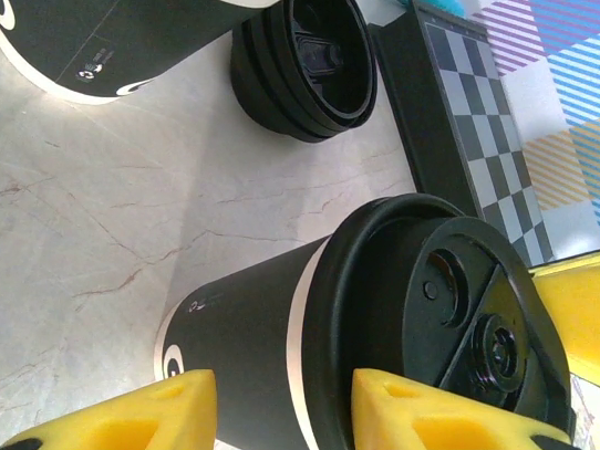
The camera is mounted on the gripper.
| estimated depth of the lid at pixel (453, 316) (m) | 0.109 |
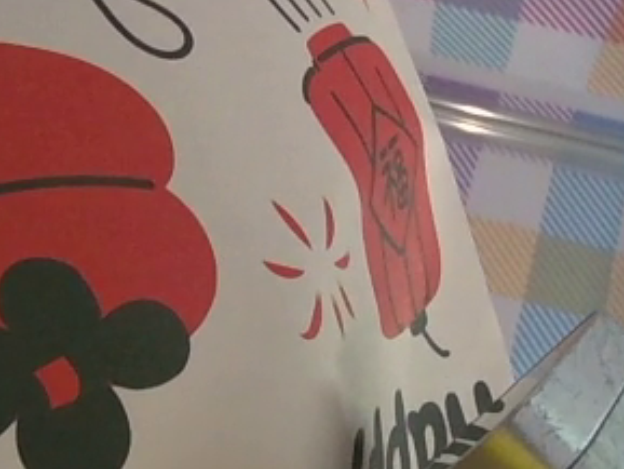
| estimated depth of the point at (555, 357) (m) | 0.111 |
